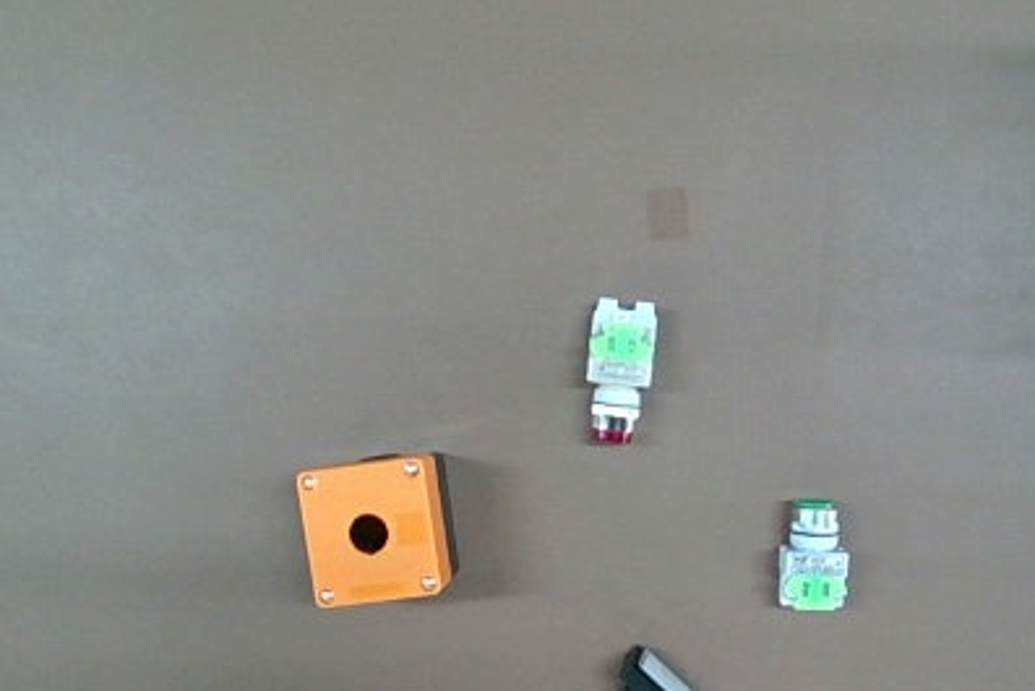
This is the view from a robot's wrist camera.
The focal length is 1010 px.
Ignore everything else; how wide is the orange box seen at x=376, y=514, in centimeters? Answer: 7.8
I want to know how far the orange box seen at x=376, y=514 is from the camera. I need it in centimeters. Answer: 55.2
